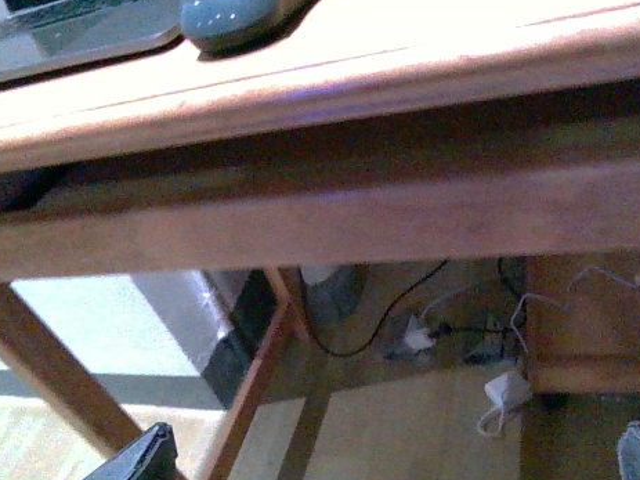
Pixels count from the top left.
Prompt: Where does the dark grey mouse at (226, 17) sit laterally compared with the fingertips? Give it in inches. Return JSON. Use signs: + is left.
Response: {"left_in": 2.8}

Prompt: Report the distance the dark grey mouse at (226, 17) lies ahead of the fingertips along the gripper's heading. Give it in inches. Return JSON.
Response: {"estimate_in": 9.1}

